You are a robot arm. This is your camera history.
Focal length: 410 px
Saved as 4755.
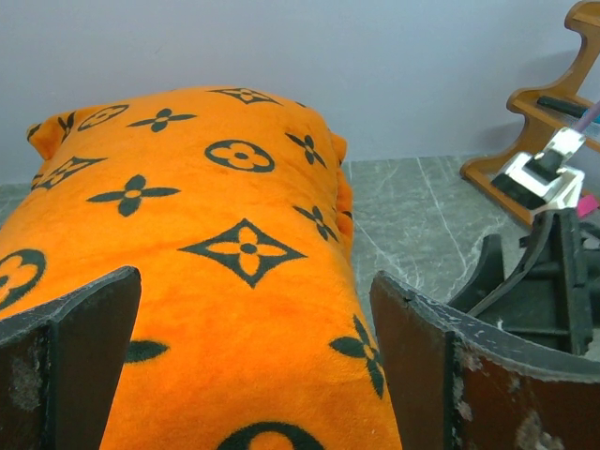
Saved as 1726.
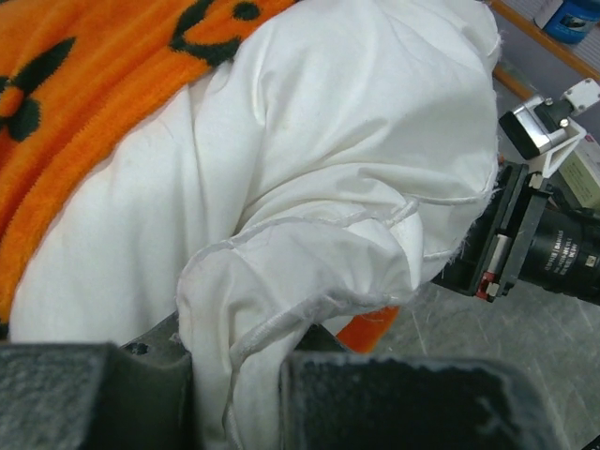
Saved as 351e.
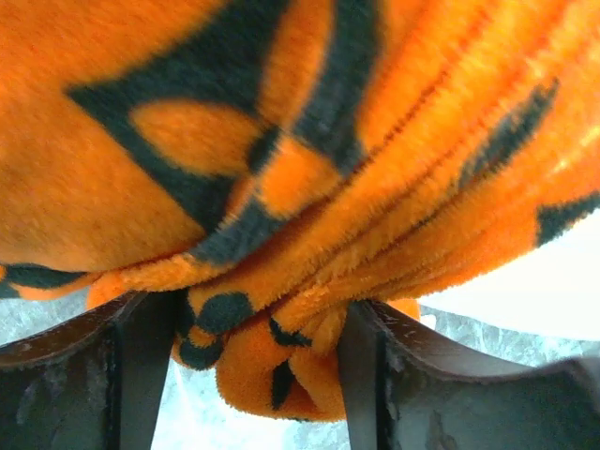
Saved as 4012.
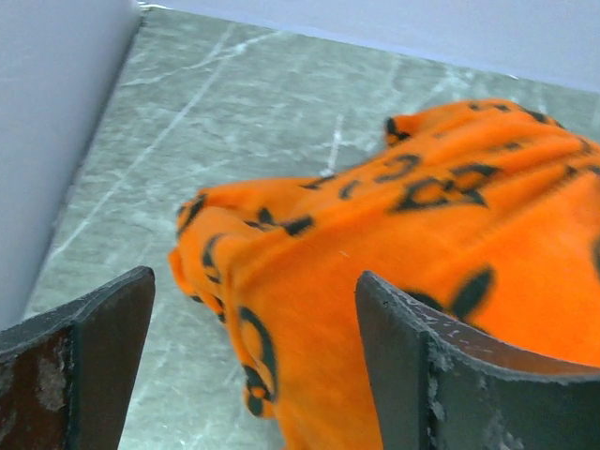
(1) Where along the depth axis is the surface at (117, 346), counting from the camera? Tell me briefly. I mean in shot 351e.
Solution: 3.0 inches, roughly.
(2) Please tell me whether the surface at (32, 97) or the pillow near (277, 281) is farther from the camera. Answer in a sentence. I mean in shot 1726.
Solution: The farther one is the surface at (32, 97).
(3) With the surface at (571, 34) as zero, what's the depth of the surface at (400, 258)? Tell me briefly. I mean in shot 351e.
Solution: Around 0.8 inches deeper.
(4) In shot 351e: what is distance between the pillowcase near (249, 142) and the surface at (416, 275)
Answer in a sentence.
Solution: My estimate is 1.9 inches.
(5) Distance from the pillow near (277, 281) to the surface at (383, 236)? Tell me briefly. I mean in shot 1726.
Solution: About 1.6 inches.
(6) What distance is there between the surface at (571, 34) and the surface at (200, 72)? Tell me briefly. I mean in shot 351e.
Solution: Around 2.3 inches.
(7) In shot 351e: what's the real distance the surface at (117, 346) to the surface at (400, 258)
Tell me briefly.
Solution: roughly 2.3 inches
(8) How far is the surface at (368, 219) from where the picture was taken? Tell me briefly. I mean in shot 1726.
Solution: Somewhere near 4.6 inches.
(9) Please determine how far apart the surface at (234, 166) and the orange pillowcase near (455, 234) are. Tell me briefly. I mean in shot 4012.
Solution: roughly 12.7 inches
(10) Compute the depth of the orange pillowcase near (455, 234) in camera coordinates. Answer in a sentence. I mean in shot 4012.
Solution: I'd estimate 7.7 inches.
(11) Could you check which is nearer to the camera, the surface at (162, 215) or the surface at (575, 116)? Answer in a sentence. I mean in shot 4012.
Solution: The surface at (162, 215) sits closer.
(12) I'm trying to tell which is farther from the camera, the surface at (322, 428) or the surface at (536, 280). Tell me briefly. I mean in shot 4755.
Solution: The surface at (536, 280).
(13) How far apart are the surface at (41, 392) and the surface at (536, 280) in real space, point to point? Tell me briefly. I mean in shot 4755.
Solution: About 11.0 inches apart.
